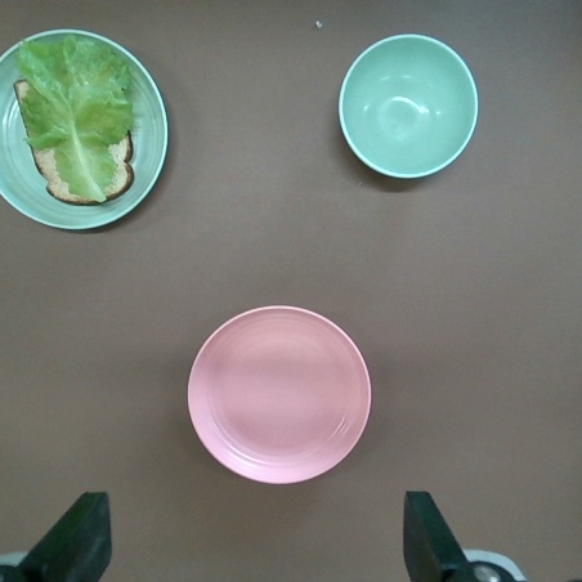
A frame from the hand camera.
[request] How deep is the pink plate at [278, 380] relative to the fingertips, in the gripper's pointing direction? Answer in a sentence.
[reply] Ignoring sideways offset, the pink plate at [278, 380] is ahead of the fingertips along the approach axis by 392 mm.
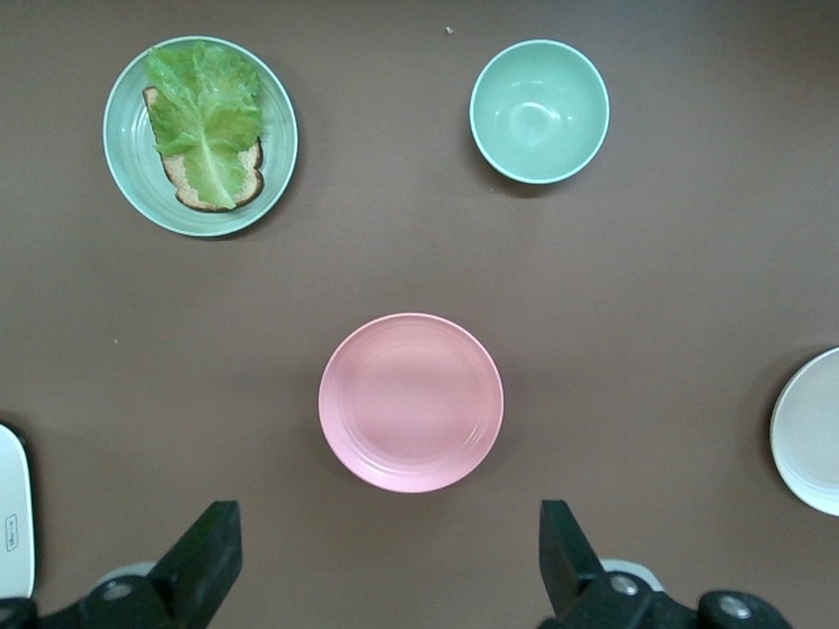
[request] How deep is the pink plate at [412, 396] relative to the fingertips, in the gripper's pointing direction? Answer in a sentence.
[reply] Ignoring sideways offset, the pink plate at [412, 396] is ahead of the fingertips along the approach axis by 396 mm.
